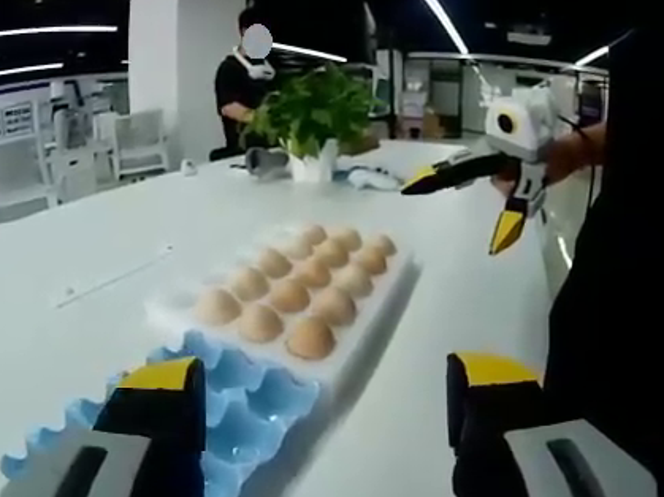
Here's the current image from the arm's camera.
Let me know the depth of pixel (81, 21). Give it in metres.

3.06 metres or so.

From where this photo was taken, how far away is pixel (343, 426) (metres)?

The camera is 0.24 metres from pixel (343, 426).

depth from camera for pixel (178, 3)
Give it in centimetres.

239 centimetres.

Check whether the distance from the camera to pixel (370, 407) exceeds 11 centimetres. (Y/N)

Y

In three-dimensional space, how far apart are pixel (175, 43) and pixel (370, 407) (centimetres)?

Close to 348 centimetres.

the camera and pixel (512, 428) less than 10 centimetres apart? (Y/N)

Y

